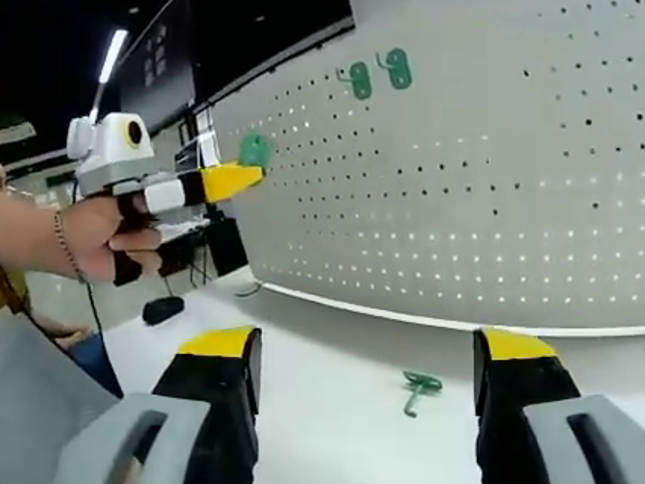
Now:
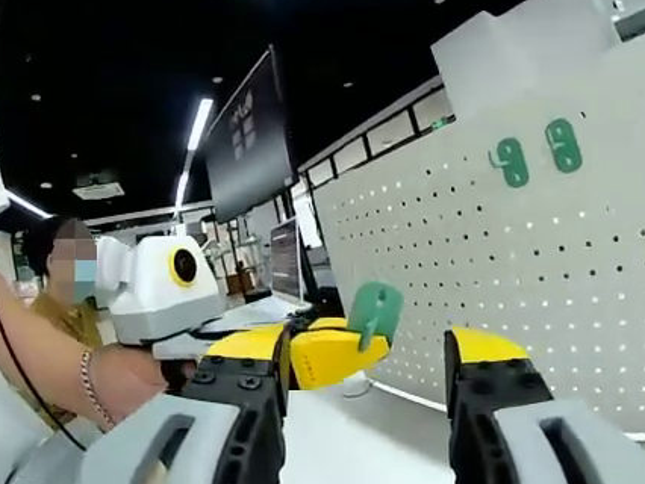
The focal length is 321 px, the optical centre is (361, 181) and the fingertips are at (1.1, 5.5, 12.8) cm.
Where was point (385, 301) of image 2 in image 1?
[258, 144]
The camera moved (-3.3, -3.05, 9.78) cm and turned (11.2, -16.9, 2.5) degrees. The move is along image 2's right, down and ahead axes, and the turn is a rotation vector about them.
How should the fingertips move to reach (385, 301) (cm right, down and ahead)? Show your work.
Same point in image 1: (258, 144)
Lens distortion: too large to triangulate
Depth: about 15.2 cm
Right of the camera: about 1.2 cm
Down from the camera: about 6.0 cm
Offset = (right, down, depth) - fingertips = (1.2, 6.0, 15.2) - (1.1, 5.5, 12.8) = (0.1, 0.5, 2.4) cm
Between the fingers? no
